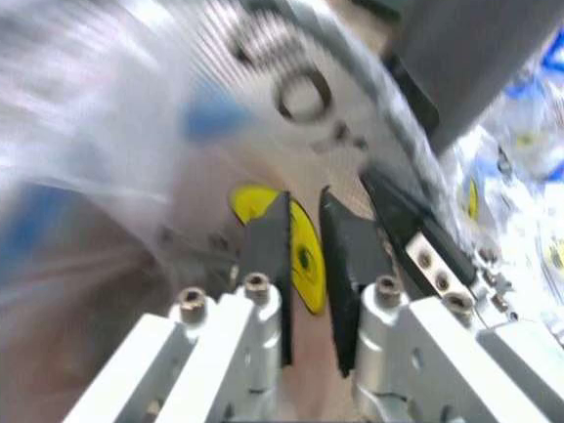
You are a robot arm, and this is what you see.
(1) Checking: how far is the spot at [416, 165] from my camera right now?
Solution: Approx. 0.156 m.
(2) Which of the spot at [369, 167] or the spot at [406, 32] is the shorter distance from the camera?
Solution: The spot at [369, 167].
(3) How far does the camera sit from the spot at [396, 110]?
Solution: Approx. 0.147 m.
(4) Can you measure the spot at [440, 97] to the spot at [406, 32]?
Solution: Approx. 0.119 m.
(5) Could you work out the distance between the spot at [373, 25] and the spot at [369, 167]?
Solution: Approx. 0.842 m.
